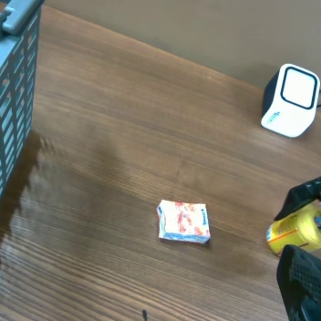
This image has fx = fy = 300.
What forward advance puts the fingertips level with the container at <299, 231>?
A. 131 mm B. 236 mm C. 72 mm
B.
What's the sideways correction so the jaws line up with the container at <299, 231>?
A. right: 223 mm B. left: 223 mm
A.
